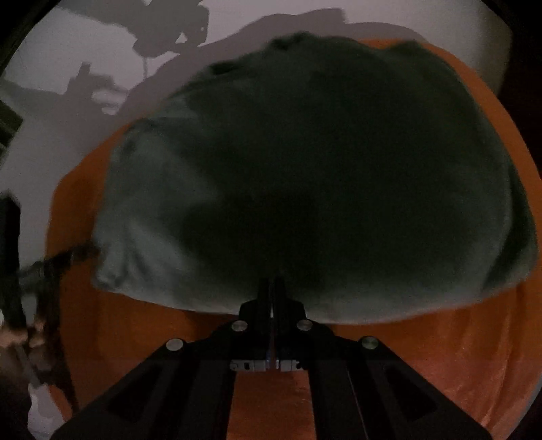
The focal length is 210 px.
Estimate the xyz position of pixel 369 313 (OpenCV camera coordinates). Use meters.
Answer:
(0.064, 0.055, 0.117)

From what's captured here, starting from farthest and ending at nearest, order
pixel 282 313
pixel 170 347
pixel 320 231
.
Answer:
pixel 320 231, pixel 282 313, pixel 170 347

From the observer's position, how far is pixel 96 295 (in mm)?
248

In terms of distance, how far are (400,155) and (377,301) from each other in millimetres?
102

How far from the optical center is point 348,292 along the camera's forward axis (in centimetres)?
12.2

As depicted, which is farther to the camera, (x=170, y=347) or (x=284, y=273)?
(x=284, y=273)

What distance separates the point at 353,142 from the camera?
135 millimetres

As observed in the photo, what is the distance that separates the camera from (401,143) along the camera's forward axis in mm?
123

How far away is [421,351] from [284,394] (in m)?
0.125

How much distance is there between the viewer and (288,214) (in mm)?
141

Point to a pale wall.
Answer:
(68, 68)

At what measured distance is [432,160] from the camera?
4.44 inches

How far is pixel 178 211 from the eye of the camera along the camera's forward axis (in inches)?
6.73

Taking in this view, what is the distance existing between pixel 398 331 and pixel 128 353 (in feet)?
1.024

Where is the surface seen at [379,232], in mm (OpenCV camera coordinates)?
(70, 2, 120)

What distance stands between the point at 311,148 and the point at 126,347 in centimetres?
31.8

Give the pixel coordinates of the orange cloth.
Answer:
(440, 355)

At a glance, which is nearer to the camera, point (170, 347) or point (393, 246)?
point (170, 347)

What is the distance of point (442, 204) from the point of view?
4.21 inches
